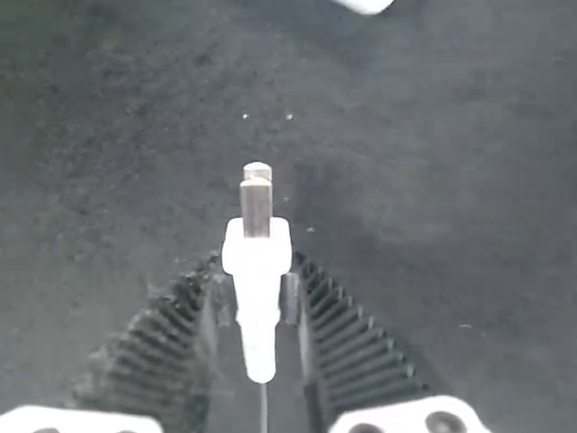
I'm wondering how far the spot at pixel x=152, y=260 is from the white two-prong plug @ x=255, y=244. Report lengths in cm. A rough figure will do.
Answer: around 4 cm
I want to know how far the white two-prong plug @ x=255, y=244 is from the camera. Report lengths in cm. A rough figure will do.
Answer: around 12 cm
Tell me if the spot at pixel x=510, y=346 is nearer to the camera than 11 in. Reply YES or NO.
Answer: YES
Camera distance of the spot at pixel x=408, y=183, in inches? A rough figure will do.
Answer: around 6 in
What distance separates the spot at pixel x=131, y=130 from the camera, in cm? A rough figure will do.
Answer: around 13 cm
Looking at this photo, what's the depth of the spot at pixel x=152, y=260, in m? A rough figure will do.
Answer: around 0.15 m
